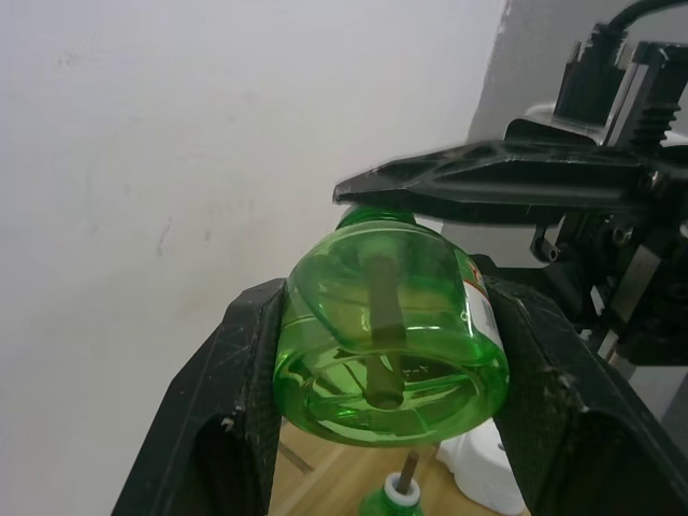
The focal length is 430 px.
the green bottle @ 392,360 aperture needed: 38 millimetres
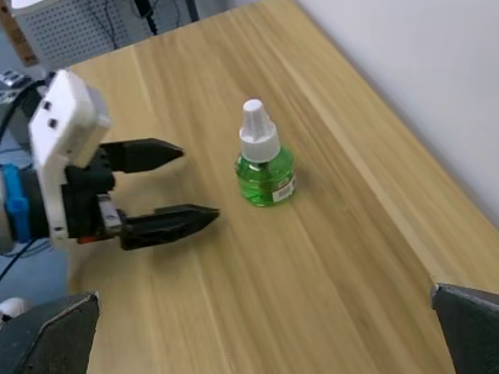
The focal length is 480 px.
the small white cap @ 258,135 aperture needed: 28 millimetres
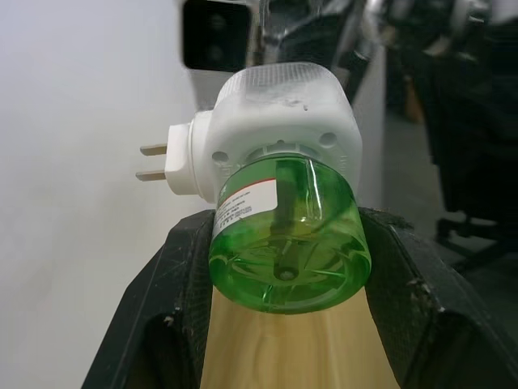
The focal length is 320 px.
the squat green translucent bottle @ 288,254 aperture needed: 38 millimetres
